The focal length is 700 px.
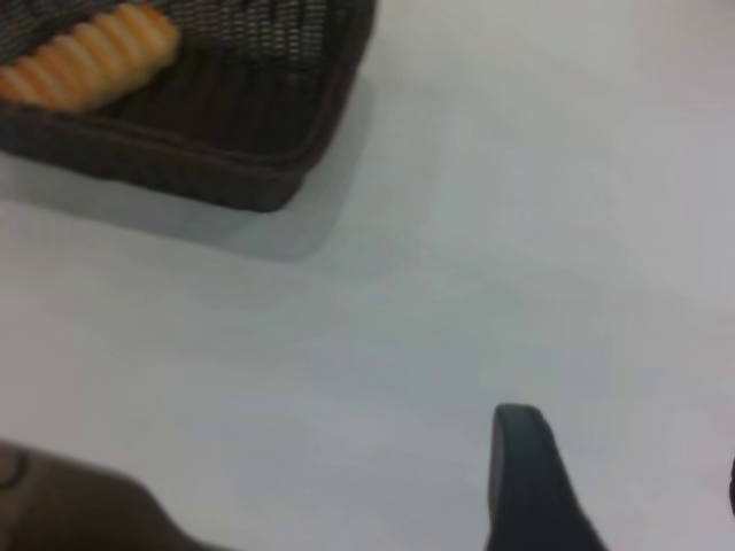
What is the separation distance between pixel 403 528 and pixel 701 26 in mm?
529

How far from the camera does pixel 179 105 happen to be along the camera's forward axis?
558mm

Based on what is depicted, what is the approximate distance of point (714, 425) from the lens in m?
0.45

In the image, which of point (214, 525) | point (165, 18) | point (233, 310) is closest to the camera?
point (214, 525)

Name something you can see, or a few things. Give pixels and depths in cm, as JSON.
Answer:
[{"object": "bread", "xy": [90, 64], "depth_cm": 52.6}, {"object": "basket", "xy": [247, 138], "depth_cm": 54.2}]

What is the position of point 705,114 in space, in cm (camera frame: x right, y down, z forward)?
(28.8, -14.0, 58.9)

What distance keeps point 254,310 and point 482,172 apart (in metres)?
0.21

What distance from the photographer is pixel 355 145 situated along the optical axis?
556 millimetres

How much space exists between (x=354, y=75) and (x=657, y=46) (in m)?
0.32

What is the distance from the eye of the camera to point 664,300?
1.627 ft

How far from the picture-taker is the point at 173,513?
0.41 meters

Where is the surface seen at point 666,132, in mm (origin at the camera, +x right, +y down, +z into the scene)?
(250, -122, 577)

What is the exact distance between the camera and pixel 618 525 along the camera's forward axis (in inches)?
16.43

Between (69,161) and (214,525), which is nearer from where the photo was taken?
(214,525)

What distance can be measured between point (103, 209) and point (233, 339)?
0.476 ft

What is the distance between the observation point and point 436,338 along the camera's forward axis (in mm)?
473

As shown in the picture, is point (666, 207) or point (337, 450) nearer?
point (337, 450)

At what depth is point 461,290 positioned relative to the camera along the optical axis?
0.49 m
